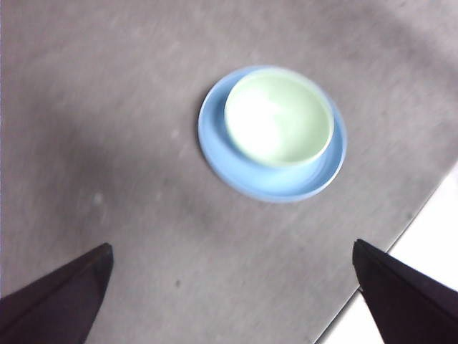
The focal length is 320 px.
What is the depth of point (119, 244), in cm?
37.3
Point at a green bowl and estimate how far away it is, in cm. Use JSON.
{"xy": [279, 117], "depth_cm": 46.3}
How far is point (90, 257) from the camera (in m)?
0.108
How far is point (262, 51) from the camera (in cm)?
51.6
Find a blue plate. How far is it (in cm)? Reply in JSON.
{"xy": [269, 184], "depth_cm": 42.6}
